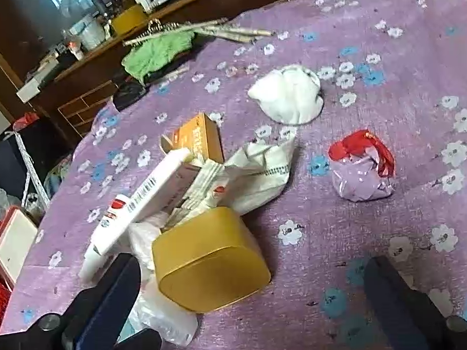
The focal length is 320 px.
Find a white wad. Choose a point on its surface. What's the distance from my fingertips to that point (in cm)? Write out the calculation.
Where the fingertips would meet: pixel (254, 257), depth ≈ 12.9 cm
White wad: pixel (287, 94), depth ≈ 29.4 cm
Ahead = object depth - fingertip depth = 29.4 - 12.9 = 16.5 cm
Right of the fingertips ≈ 3.4 cm
Down from the fingertips ≈ -11.0 cm
Total distance = √(ahead² + right² + down²) = √(16.5² + 3.4² + (-11.0)²) = 20.1 cm
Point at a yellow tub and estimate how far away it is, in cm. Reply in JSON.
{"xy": [211, 257], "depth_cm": 17.0}
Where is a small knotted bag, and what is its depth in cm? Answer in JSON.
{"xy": [360, 170], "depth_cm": 21.3}
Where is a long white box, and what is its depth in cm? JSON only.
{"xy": [154, 187], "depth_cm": 23.3}
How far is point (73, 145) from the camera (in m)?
1.240
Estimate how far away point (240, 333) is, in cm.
18.9
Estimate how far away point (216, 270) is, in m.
0.178
